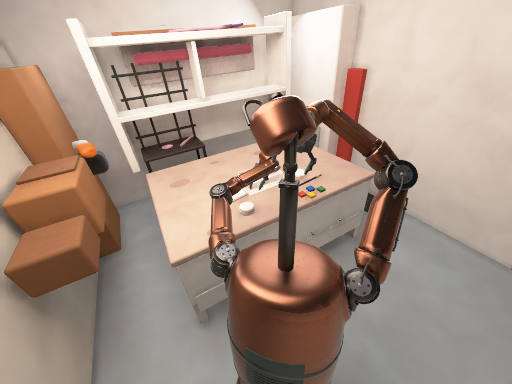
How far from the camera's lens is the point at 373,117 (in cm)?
245.2

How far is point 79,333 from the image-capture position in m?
1.48

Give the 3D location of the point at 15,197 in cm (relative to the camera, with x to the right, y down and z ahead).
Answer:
(-130.9, 3.0, 120.4)

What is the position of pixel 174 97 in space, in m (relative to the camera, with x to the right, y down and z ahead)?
(-0.886, -1.028, 2.404)

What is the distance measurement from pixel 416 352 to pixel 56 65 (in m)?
3.76

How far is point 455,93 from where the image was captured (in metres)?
1.77

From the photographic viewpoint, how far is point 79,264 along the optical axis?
113.3 centimetres

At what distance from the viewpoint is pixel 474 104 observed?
5.569 feet

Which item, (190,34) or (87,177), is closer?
(87,177)

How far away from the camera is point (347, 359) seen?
141.3 cm

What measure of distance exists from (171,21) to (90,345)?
3.04 metres

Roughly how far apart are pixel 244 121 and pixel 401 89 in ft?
5.74

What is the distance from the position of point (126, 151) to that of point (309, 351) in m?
2.15

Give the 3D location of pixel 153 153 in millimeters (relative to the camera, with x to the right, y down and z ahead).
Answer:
(-1071, -402, 2311)

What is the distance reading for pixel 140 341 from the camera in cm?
159.4

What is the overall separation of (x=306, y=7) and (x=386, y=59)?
134.1cm

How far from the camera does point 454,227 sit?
2102mm

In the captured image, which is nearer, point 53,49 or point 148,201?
point 53,49

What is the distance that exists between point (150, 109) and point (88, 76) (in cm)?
84.5

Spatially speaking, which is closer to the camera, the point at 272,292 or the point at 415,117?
the point at 272,292

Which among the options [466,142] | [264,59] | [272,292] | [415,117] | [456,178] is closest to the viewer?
[272,292]

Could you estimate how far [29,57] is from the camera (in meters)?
2.01

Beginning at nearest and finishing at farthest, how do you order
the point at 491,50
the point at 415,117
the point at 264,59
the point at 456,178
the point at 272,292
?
1. the point at 272,292
2. the point at 491,50
3. the point at 456,178
4. the point at 415,117
5. the point at 264,59
